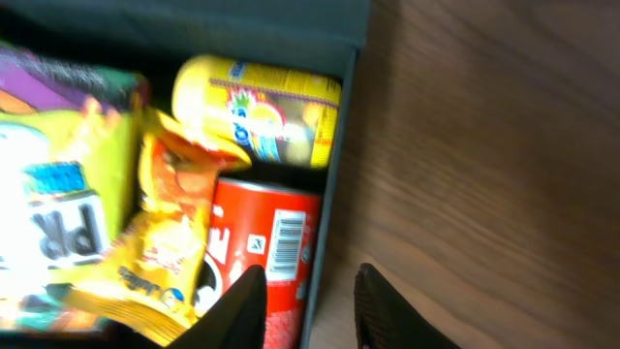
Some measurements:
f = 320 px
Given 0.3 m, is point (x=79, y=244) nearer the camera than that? yep
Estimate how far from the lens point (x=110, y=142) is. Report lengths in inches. approximately 5.9 in
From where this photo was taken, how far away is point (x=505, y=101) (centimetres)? approximately 22.9 cm
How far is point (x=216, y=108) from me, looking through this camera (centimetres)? approximately 16.3 cm
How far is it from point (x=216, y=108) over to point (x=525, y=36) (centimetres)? approximately 22.9 cm
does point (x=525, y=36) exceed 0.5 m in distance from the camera nope
